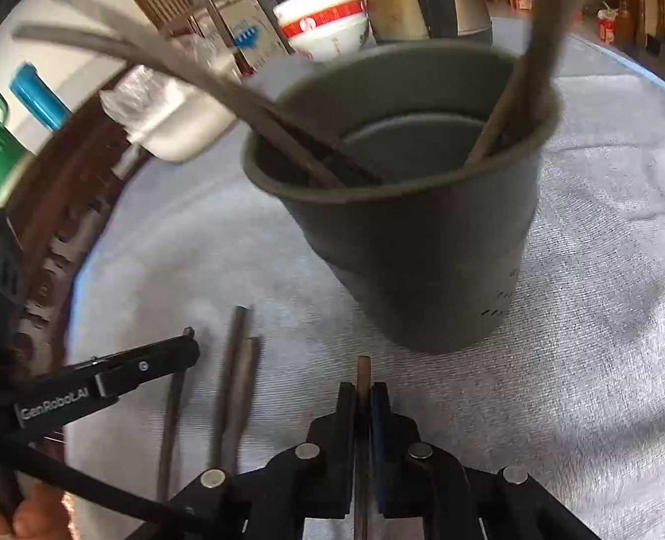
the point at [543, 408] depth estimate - 9.2 cm
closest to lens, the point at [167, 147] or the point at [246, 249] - the point at [246, 249]
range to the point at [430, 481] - 6.1 cm
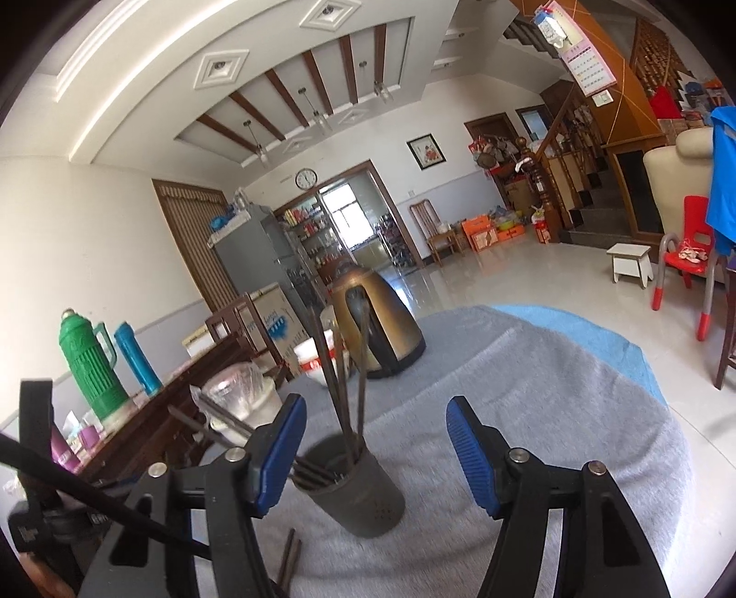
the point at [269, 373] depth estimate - 157.9 cm
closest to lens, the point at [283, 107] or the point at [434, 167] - the point at [283, 107]
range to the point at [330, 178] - 423.5 cm
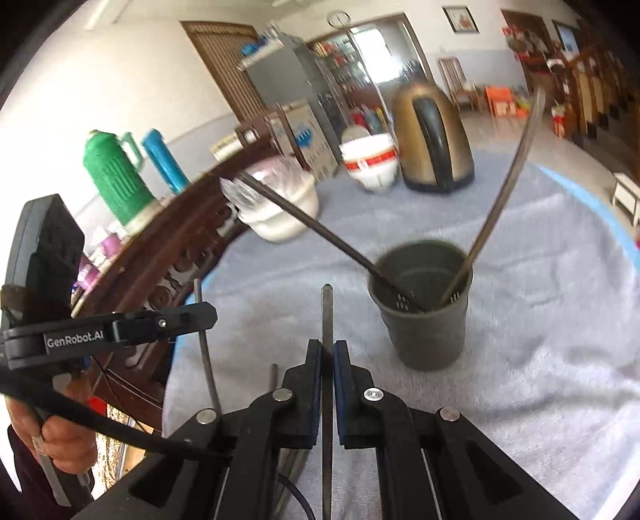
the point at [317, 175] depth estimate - 203.5 cm
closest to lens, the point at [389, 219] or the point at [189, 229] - the point at [389, 219]
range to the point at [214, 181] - 60.2 cm
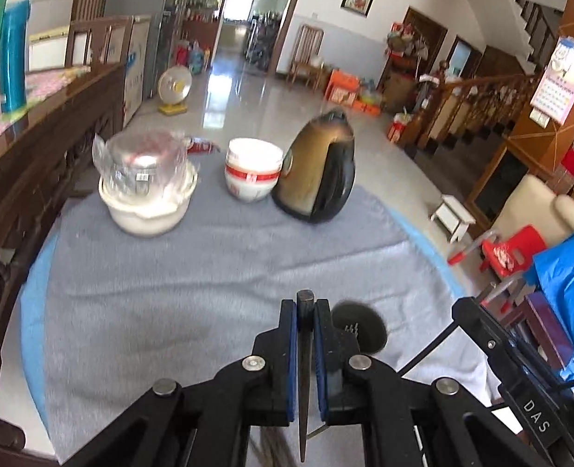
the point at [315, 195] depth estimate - 57.0 cm
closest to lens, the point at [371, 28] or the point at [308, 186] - the point at [308, 186]
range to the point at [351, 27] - 367.5 cm
